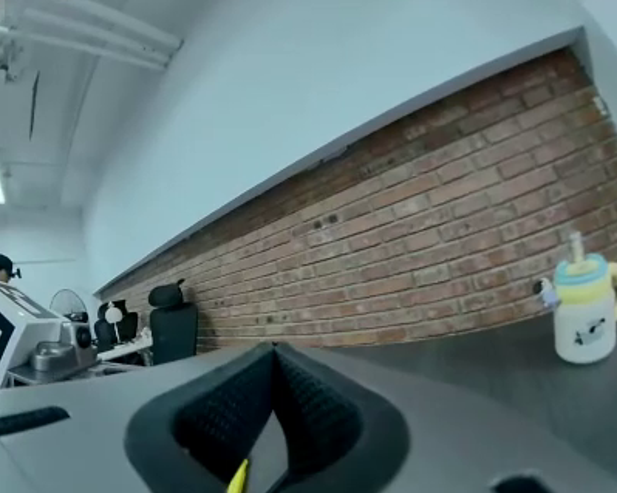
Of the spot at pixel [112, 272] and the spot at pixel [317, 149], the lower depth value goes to the spot at pixel [317, 149].
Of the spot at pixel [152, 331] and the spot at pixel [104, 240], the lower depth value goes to the spot at pixel [152, 331].
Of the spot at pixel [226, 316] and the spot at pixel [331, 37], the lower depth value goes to the spot at pixel [331, 37].
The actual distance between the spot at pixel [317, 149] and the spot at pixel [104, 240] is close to 2.81 m.
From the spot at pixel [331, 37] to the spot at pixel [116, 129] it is 2.51 m.
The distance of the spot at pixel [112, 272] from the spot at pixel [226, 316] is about 1.89 m.
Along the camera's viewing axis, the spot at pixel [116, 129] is 1.84 m out.
